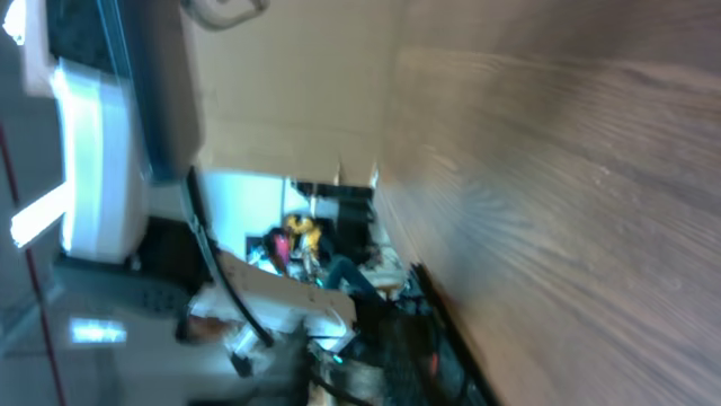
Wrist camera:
[request] Point [417, 215] further away than point [613, 326]? (Y/N)
[reply] Y
[request] Looking at this photo, is point [542, 81] farther from the camera than point [664, 144]? (Y/N)
[reply] Y
[request] camera to point [631, 200] distance pls
[reply] I'd estimate 27.1 cm.
[request] How do point [579, 378] and point [365, 206] compare, which is closer to the camera?
[reply] It's point [579, 378].
[request] Please estimate how far point [542, 81] lies from point [417, 215].
[reply] Around 37.3 cm, point to point.
[request] How far from point [365, 206] is point [664, 144]?
[reply] Roughly 340.6 cm in a straight line.
